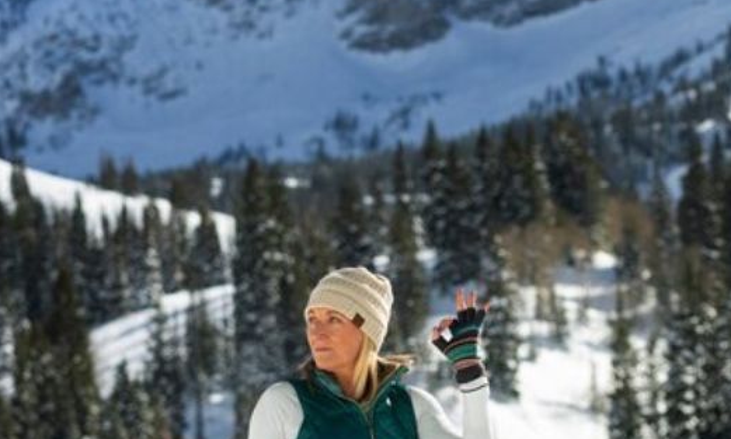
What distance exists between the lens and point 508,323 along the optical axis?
77.9 m

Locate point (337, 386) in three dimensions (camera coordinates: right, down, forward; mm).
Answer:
(-133, 793, 7136)

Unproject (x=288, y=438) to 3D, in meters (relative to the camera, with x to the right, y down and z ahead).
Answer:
(-0.36, 1.03, 7.10)

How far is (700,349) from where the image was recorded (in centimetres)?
7205

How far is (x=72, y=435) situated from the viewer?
7856cm

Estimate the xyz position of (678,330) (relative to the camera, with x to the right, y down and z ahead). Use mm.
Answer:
(15388, 5428, 73052)

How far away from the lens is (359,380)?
715cm

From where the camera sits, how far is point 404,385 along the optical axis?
752cm

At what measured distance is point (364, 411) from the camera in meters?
7.07

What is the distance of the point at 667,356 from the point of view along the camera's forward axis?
72.5m

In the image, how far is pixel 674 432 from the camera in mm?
69653

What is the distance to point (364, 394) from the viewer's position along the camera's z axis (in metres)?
7.17
